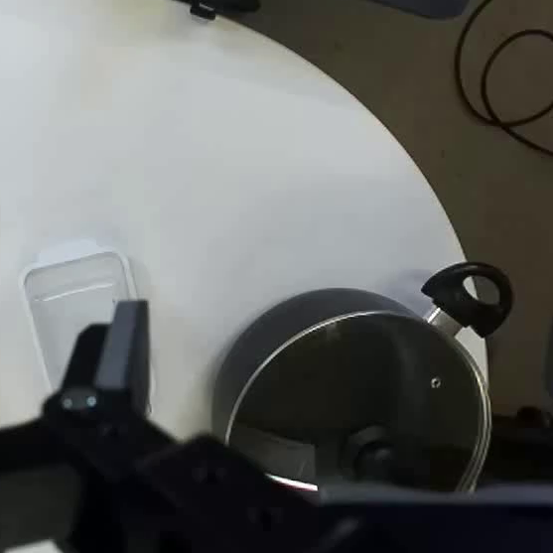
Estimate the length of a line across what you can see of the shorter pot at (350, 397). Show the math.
Physical span ≈ 22.4 cm
Edge pixels: (219, 374), (484, 376)
Span in pixels = √((484 - 219)² + (376 - 374)²) = 265 px
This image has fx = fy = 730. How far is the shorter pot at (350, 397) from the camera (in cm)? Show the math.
Distance = focal length × physical span / span in pixels = 730 × 22.4 / 265 = 61.7 cm
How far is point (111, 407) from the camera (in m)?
0.114
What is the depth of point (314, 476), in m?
0.624
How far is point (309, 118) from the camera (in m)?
0.642
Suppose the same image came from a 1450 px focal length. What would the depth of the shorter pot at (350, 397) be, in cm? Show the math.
Distance = focal length × physical span / span in pixels = 1450 × 22.4 / 265 = 122.6 cm
